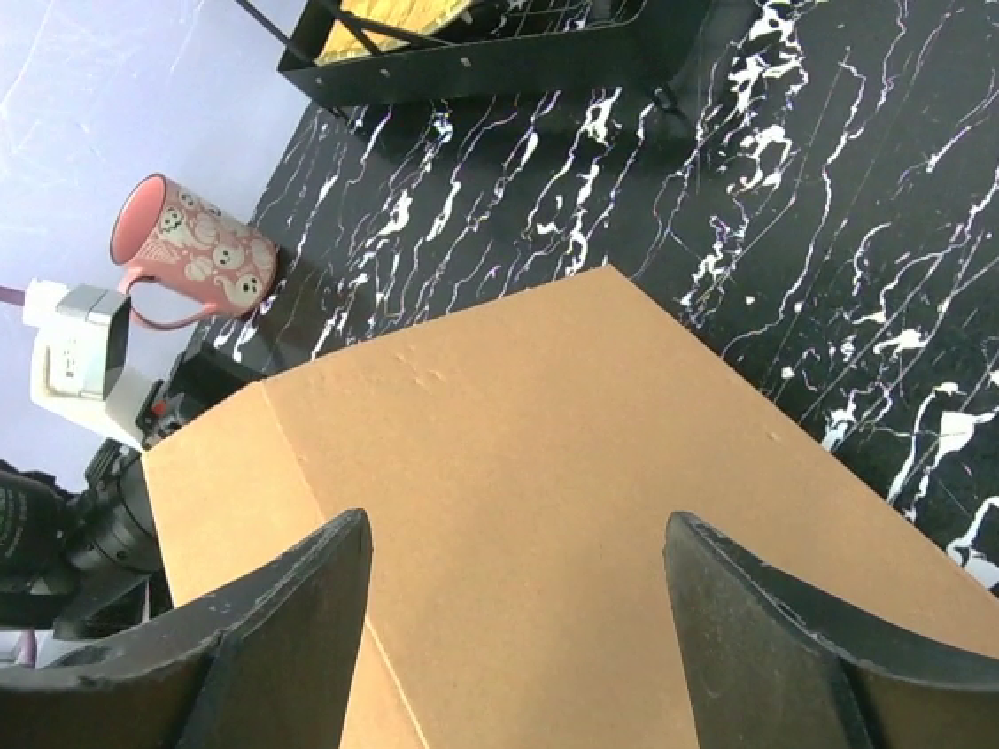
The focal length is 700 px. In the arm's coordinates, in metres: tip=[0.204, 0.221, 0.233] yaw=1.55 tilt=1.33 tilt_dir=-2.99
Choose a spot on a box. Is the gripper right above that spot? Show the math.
Box: pixel (519, 438)
Where the gripper would land: (799, 629)
Offset right in the picture ≈ -0.062 m
Offset up in the picture ≈ 0.065 m
Picture right, in the arm's axes = (cos(yaw), sin(yaw)) = (cos(1.55), sin(1.55)) = (0.021, 1.000)
Picture up, in the arm's axes = (-sin(yaw), cos(yaw)) = (-1.000, 0.021)
Move = offset right · picture right + offset up · picture up = -0.062 · (0.021, 1.000) + 0.065 · (-1.000, 0.021) = (-0.066, -0.061) m
Target = tip + move = (0.204, 0.221) + (-0.066, -0.061) = (0.138, 0.160) m
Distance to move = √((-0.066)² + (-0.061)²) = 0.090 m
Lined up (within 0.02 m)? 0.090 ≥ 0.02, so no
